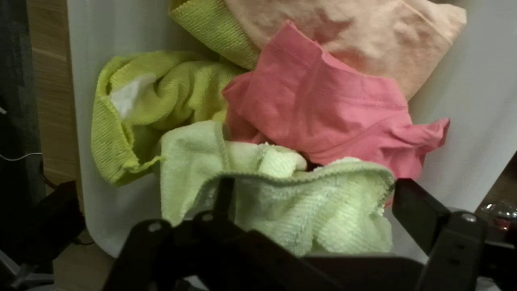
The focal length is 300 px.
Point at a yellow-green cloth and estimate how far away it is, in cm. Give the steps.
Pixel: (162, 86)
Endpoints: (91, 143), (208, 61)
Size in the image = sqrt((208 - 91)**2 + (143 - 61)**2) = 143 px
True size ~ 10.4 cm
Depth = focal length * true size / size in the image = 300 * 10.4 / 143 = 21.8 cm
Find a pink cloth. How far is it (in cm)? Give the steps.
Pixel: (309, 106)
Endpoints: (246, 73), (421, 169)
Size in the image = sqrt((421 - 246)**2 + (169 - 73)**2) = 200 px
True size ~ 12.8 cm
Depth = focal length * true size / size in the image = 300 * 12.8 / 200 = 19.2 cm
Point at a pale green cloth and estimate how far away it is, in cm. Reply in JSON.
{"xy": [315, 209], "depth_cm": 14.5}
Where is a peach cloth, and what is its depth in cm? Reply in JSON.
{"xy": [390, 36], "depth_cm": 19.1}
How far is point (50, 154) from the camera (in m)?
0.69
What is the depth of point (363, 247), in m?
0.14
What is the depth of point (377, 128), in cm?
16.5
